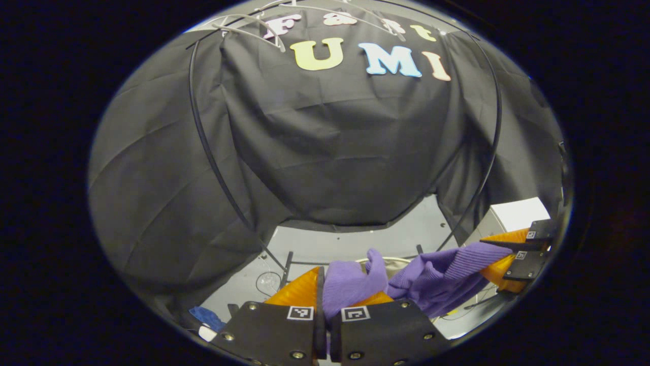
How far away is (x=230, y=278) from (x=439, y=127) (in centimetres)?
195.7

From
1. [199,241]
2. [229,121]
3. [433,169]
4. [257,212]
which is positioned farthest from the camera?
[257,212]

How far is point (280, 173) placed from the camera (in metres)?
1.034

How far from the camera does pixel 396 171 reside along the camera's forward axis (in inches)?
39.11

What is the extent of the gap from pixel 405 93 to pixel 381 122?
0.916 ft

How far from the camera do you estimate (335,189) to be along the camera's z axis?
43.14 inches

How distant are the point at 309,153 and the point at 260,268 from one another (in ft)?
3.305

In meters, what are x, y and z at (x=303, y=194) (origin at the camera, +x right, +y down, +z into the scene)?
(-0.148, 0.075, 1.131)

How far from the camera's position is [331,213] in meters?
1.244

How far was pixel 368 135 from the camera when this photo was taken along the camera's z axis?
2.826ft

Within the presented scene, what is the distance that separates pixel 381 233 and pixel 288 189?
79.0 centimetres

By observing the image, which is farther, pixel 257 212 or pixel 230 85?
pixel 257 212

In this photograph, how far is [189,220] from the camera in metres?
0.668

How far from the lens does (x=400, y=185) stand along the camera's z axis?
42.01 inches

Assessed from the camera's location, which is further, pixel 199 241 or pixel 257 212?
pixel 257 212

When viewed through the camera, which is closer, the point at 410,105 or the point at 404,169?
the point at 410,105

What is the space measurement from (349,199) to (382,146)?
18.80 inches

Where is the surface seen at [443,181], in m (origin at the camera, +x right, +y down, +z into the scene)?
(1.008, -0.031, 1.107)

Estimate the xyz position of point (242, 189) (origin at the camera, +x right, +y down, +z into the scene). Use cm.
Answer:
(-55.3, 3.4, 99.8)

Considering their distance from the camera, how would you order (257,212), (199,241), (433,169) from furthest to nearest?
1. (257,212)
2. (433,169)
3. (199,241)

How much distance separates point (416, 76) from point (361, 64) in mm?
347

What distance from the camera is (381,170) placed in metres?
0.991

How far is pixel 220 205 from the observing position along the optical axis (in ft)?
2.825
